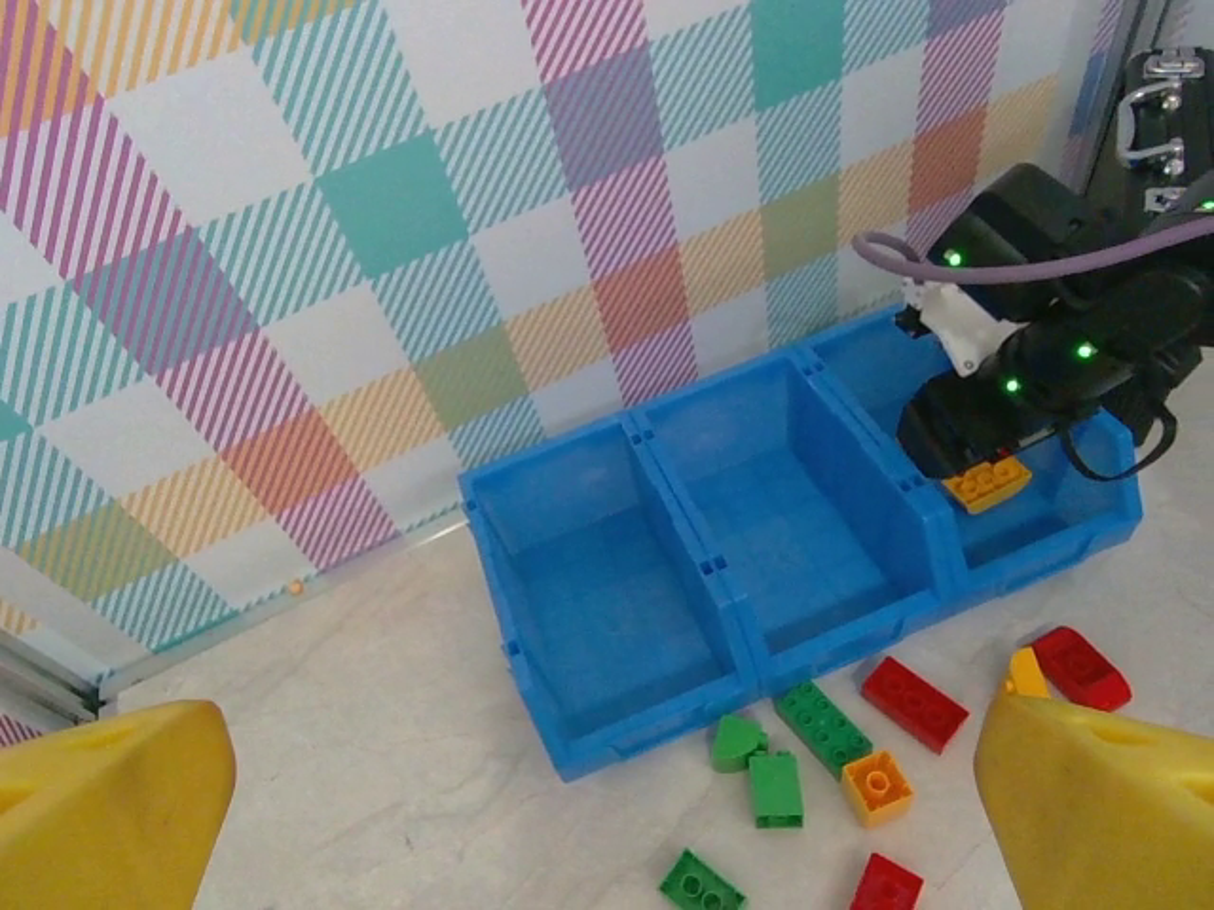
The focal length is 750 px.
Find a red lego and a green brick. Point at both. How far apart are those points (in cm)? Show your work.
Red lego: at (917, 706), depth ≈ 51.3 cm
Green brick: at (778, 804), depth ≈ 48.3 cm
Offset across the image ≈ 11.7 cm
Depth offset = 51.3 − 48.3 = 3.0 cm
Distance = √(offset across the image² + depth offset²) = √(11.7² + 3.0²) = 12.1 cm
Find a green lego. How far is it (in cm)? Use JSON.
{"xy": [824, 728], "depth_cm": 52.0}
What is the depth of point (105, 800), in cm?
7.1
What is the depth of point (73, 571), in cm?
62.8
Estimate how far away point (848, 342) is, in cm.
64.5
